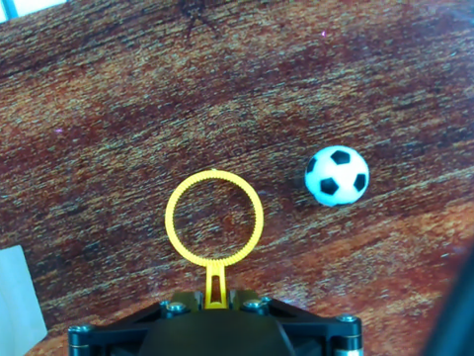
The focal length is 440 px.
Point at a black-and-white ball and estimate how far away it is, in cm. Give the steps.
Position in the image: (338, 173)
Opposite edges: (305, 180), (368, 170)
Span in the image = √((368 − 305)² + (180 − 170)²) = 64 px
Actual span ≈ 3.4 cm
Depth = focal length × actual span ÷ span in the image = 440 × 3.4 ÷ 64 = 23.4 cm
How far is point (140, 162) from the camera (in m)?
0.271
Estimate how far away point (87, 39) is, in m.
0.270
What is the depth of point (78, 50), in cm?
27.0
